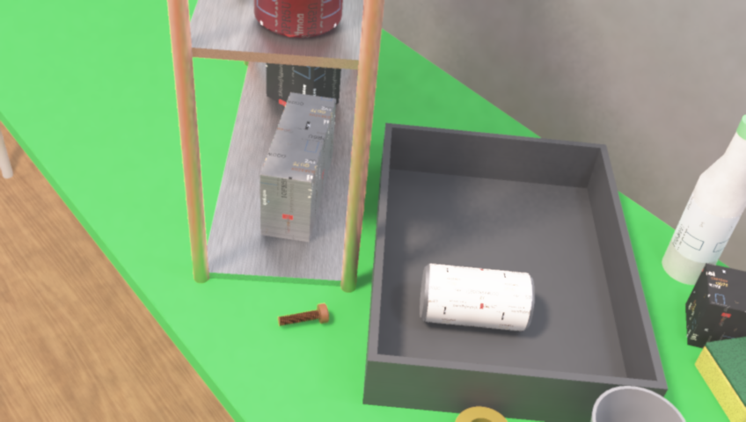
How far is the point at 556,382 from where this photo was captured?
821mm

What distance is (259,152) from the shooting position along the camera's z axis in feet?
3.75

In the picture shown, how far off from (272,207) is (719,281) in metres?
0.53

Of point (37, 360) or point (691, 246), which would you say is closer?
point (691, 246)

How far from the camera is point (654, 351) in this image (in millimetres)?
853

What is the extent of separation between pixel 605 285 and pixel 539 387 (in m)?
0.24

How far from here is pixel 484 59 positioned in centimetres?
160.6

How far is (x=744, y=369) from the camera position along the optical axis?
88.9cm

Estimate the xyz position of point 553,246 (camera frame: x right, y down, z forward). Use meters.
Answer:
(0.233, 0.046, 1.063)

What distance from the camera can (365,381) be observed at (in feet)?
2.75

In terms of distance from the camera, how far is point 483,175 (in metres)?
1.15

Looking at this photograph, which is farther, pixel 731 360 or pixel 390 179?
pixel 390 179

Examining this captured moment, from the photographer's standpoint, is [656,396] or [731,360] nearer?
[656,396]

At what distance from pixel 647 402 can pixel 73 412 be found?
1414 millimetres

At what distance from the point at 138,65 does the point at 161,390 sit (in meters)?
0.88

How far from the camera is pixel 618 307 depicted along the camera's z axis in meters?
0.97

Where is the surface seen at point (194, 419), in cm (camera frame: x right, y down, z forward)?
(-39.9, 46.7, 184.2)

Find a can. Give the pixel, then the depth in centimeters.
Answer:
(477, 297), 90.8 centimeters
